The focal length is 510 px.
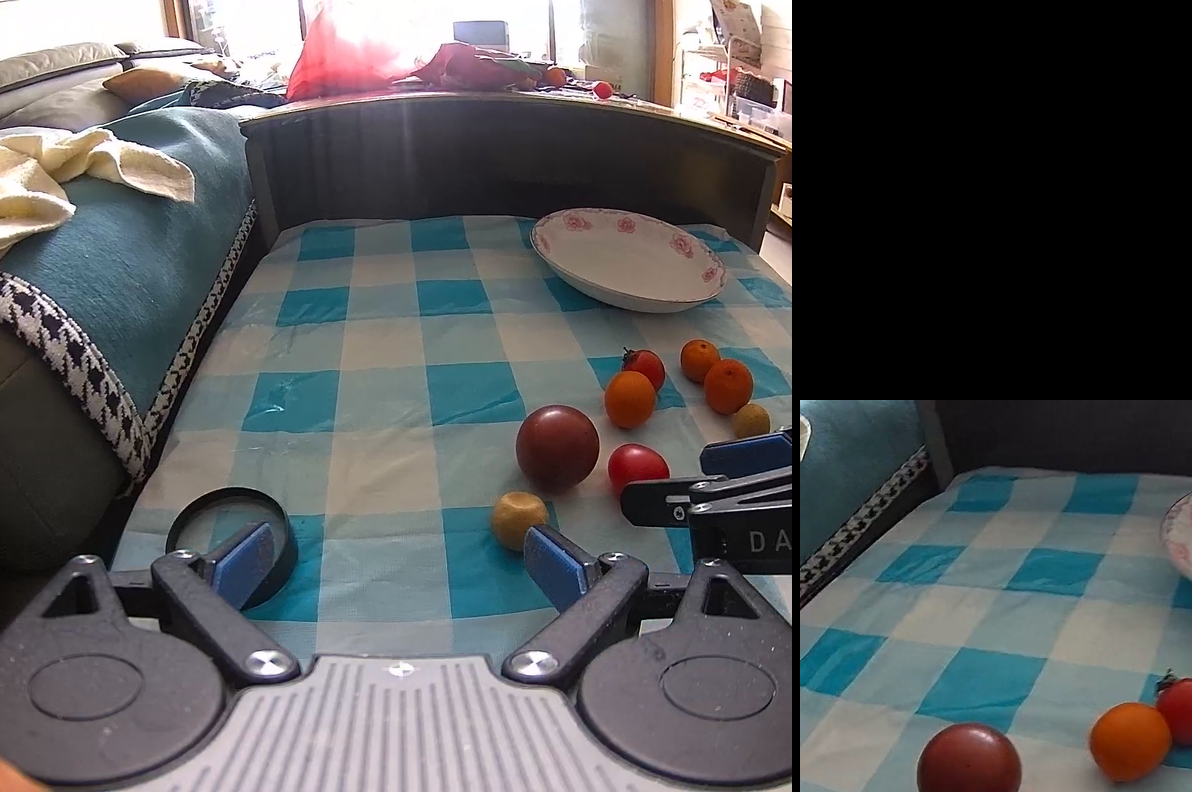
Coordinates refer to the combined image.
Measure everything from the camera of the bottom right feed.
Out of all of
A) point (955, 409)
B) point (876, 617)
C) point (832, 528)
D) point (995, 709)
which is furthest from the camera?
point (955, 409)

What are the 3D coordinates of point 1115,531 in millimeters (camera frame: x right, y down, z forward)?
(88, -51, 380)

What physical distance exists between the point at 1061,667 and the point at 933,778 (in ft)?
0.345

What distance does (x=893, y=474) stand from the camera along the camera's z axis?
486mm

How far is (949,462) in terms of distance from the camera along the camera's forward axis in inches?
20.95

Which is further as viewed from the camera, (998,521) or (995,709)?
(998,521)

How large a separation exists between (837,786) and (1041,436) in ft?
1.176

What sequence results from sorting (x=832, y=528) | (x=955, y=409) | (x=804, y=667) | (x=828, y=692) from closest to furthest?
(x=828, y=692) → (x=804, y=667) → (x=832, y=528) → (x=955, y=409)

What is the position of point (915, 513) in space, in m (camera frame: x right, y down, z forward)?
(-0.078, -0.081, 0.490)

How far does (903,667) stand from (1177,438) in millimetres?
292

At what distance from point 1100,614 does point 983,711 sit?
0.312 feet

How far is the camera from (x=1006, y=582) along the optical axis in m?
0.354

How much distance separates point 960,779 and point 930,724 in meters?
0.073

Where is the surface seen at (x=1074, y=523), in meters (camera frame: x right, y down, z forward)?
(0.061, -0.059, 0.404)

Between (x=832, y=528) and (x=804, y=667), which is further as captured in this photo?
(x=832, y=528)

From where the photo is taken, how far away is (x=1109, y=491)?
43.0 cm

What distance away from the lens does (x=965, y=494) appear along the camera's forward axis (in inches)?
19.25

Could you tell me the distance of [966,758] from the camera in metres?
0.191

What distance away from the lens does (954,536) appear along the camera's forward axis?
43.2 centimetres

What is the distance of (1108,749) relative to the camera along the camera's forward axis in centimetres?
19.5

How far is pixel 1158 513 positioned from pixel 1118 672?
0.179 metres

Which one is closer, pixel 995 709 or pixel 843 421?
pixel 995 709

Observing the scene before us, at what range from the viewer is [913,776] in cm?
23.1
